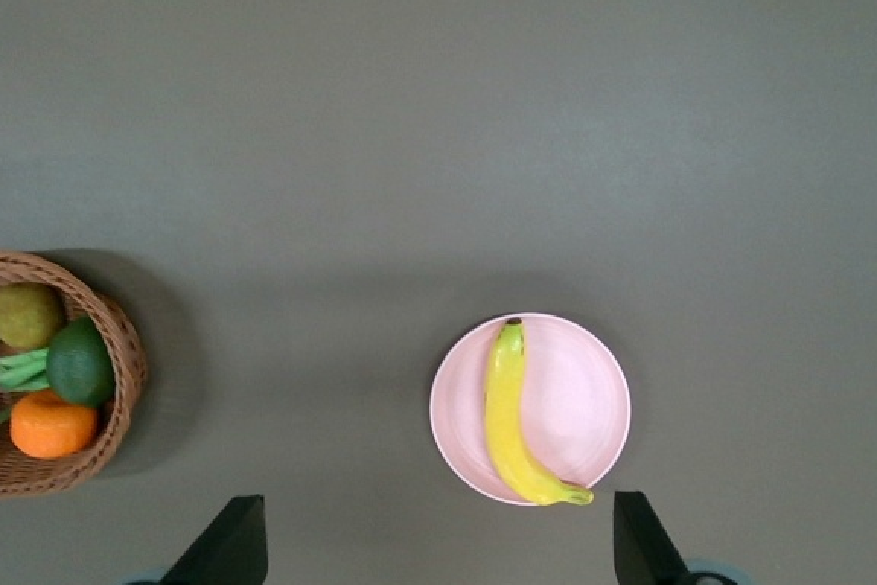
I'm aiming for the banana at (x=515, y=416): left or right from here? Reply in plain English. Relative to my fingers, the banana at (x=515, y=416) is on my right.
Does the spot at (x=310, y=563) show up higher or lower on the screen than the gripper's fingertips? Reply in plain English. In the image, the spot at (x=310, y=563) appears lower than the gripper's fingertips.
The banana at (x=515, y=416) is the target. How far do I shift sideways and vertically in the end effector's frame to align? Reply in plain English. To center the banana at (x=515, y=416) on the tool axis, the gripper moves 50 mm right and 111 mm down.
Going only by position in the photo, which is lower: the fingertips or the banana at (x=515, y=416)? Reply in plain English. The fingertips are lower in the photo.
